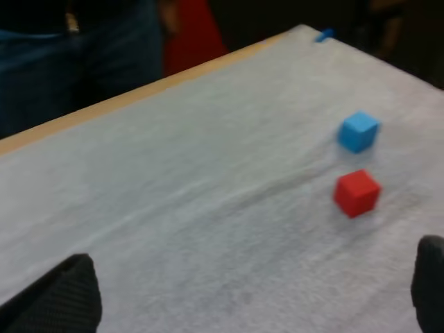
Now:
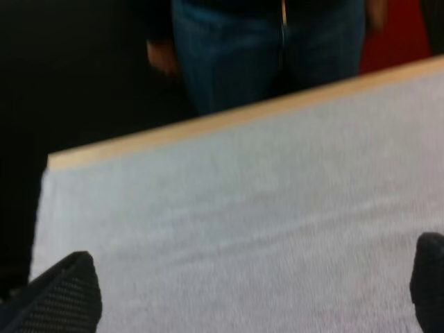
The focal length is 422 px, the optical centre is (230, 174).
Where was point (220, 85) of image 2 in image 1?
[15, 102]
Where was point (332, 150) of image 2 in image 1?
[143, 148]
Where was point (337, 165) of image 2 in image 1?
[149, 161]
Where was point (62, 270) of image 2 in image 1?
on the gripper
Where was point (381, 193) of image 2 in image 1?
[192, 180]
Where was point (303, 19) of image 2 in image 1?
[92, 25]
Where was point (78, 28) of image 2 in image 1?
out of view
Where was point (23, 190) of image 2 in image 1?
out of view
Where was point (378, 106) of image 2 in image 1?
[181, 102]
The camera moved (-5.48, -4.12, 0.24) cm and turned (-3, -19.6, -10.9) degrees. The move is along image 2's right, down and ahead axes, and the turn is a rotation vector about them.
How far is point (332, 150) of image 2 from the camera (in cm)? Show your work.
Match in image 1: (143, 148)
Lens distortion: small
Without the rotation = (143, 148) rotated by (3, 19.6, 10.9) degrees = (297, 124)
Disparity in x = 297 - 332 = -35 px
Pixels from centre = 297 - 230 = 67 px
Depth = (focal length × move right - pixels from centre × move ahead) / disparity = (422 × (-5.48) - 67 × 0.24) / (-35) = (-2312.56 - 16.08) / (-35) = -2328.64 / (-35) = 66.5 cm
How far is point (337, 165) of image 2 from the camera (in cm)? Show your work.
Match in image 1: (149, 161)
Lens distortion: small
Without the rotation = (149, 161) rotated by (3, 19.6, 10.9) degrees = (300, 138)
Disparity in x = 300 - 337 = -37 px
Pixels from centre = 300 - 230 = 70 px
Depth = (focal length × move right - pixels from centre × move ahead) / disparity = (422 × (-5.48) - 70 × 0.24) / (-37) = (-2312.56 - 16.8) / (-37) = -2329.36 / (-37) = 63.0 cm
